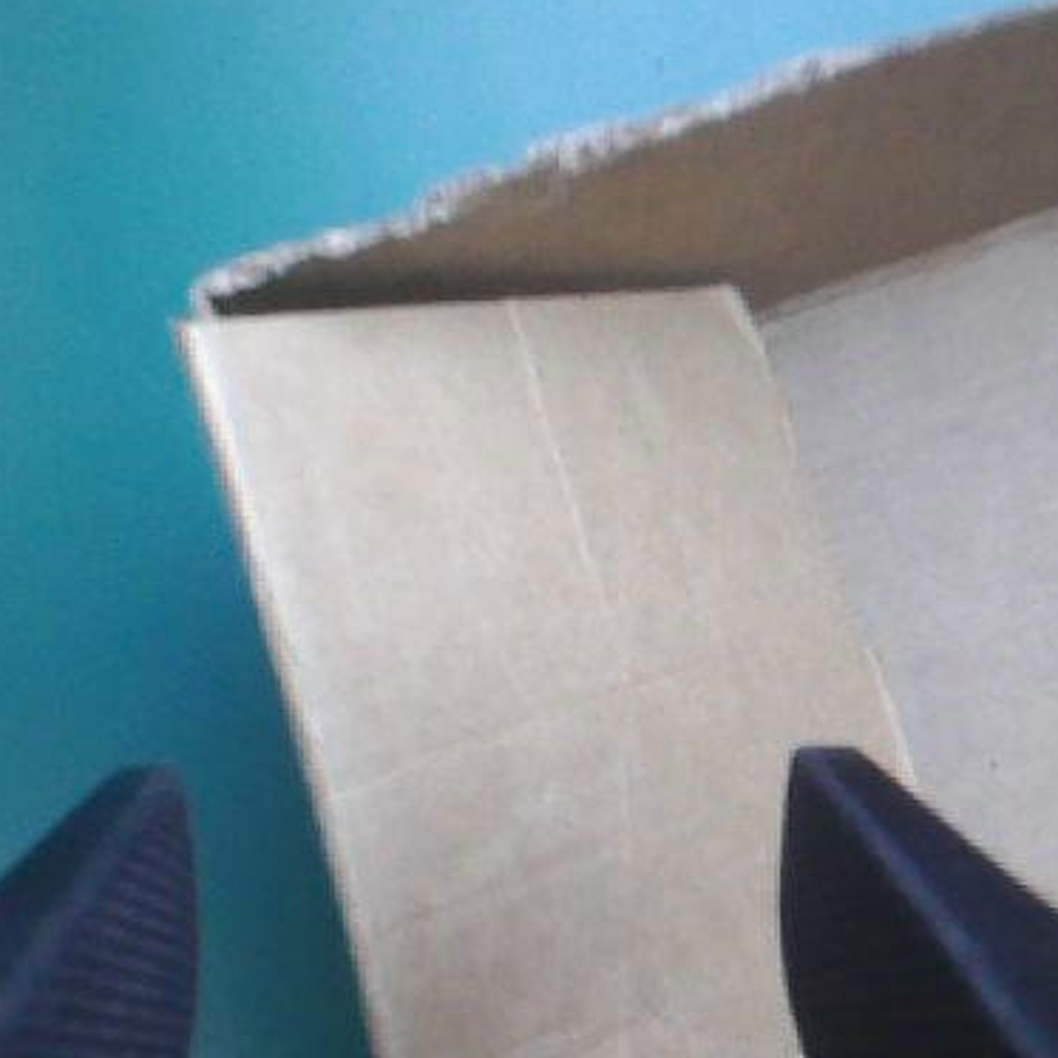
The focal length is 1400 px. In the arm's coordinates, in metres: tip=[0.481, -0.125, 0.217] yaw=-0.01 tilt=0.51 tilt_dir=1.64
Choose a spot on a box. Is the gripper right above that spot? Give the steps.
Box: at (914, 404)
Spot straight below the gripper: (518, 774)
Gap right in the picture ≈ 0.071 m
Gap up in the picture ≈ 0.062 m
Picture right, in the arm's axes = (cos(yaw), sin(yaw)) = (cos(-0.01), sin(-0.01)) = (1.000, -0.010)
Picture up, in the arm's axes = (-sin(yaw), cos(yaw)) = (0.010, 1.000)
Move = gap right * picture right + gap up * picture up = 0.071 * (1.000, -0.010) + 0.062 * (0.010, 1.000) = (0.072, 0.061) m
Goal = tip + move = (0.481, -0.125) + (0.072, 0.061) = (0.553, -0.064) m
Length of the move = sqrt(0.072^2 + 0.061^2) = 0.094 m
Lined up (within 0.02 m)? 0.094 >= 0.02, so no
